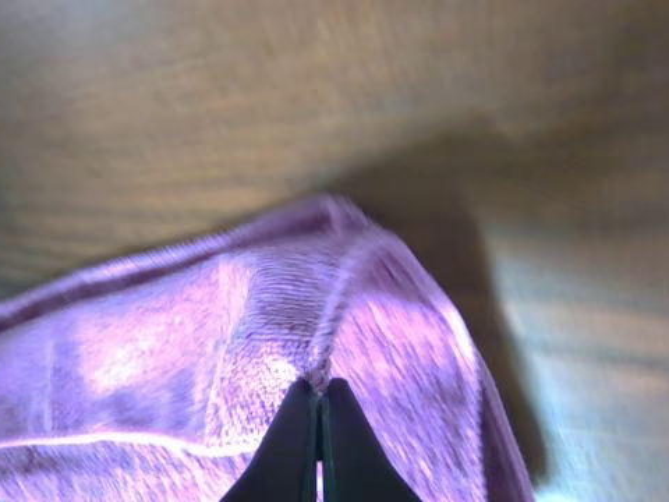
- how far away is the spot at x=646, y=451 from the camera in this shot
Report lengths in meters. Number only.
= 0.124
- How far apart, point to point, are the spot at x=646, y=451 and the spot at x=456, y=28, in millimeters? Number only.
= 124
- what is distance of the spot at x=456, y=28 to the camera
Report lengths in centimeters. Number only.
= 12.3
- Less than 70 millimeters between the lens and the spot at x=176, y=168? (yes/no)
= No
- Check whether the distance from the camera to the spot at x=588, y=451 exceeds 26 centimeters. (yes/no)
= No
